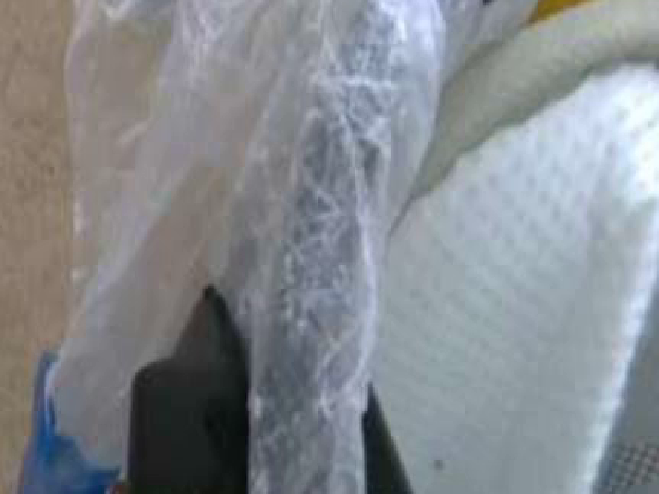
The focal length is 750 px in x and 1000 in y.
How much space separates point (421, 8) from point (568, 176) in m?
0.052

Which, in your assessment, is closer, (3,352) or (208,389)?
(208,389)

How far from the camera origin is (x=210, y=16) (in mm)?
121

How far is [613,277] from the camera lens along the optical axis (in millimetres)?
145

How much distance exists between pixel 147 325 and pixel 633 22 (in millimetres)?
93

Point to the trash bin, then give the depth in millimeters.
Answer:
[332,305], 93 millimeters

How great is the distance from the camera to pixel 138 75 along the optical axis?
0.139 m

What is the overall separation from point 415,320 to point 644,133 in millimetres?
45

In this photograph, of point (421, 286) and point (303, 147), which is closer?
point (303, 147)

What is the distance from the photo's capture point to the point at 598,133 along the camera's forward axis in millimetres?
142

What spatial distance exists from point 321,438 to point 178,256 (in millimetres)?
46

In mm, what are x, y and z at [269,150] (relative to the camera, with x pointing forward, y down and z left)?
(103, -10, 8)

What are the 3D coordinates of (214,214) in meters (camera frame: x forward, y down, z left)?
(0.120, -0.004, 0.018)

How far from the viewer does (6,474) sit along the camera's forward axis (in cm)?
34.5

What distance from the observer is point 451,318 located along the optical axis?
14.3 centimetres

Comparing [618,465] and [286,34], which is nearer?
[286,34]

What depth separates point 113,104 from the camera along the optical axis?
0.143 metres

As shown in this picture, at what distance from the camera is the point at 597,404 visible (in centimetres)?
14.8
